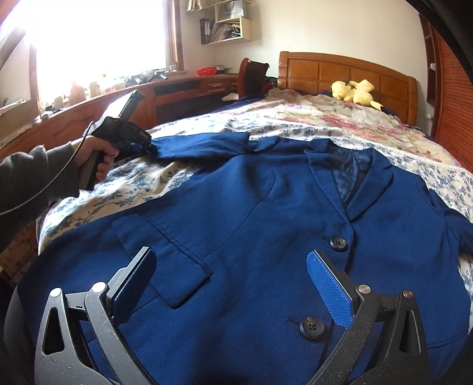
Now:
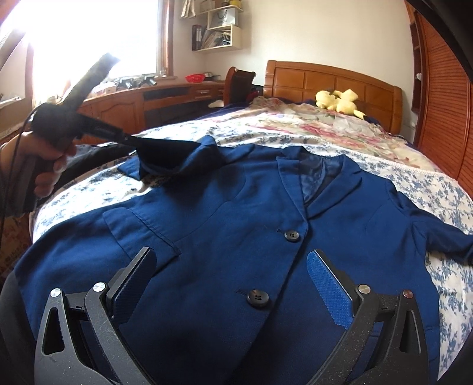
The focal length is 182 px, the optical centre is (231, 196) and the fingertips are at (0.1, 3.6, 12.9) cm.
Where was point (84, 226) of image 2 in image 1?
[90, 238]
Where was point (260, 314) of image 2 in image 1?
[316, 348]
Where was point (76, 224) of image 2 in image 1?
[80, 236]
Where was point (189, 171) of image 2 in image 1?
[212, 167]
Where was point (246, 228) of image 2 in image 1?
[287, 236]
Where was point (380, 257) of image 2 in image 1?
[421, 262]
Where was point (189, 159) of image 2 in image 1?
[211, 154]
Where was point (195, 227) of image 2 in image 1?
[226, 237]
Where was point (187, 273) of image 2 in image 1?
[223, 300]
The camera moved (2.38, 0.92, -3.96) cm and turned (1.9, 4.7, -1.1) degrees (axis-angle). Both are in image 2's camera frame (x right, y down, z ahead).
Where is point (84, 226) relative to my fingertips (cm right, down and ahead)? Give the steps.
In image 1: (90, 238)
Lens distortion: too large to triangulate
Depth: about 18.1 cm
Right of the camera: about -19.5 cm
Down from the camera: about 4.0 cm
From the fingertips = (right, down, depth) - fingertips = (-19.5, 4.0, 18.1) - (0.1, 3.6, 12.9) = (-19.6, 0.4, 5.2) cm
Between the fingers? no
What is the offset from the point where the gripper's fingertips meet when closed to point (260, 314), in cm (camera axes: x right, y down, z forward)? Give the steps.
In image 1: (316, 348)
Lens distortion: too large to triangulate
Depth: about 11.8 cm
Right of the camera: about 2.3 cm
Down from the camera: about 9.1 cm
From the fingertips = (right, down, depth) - fingertips = (2.3, 9.1, 11.8) - (0.1, 3.6, 12.9) = (2.2, 5.5, -1.1) cm
Between the fingers? no
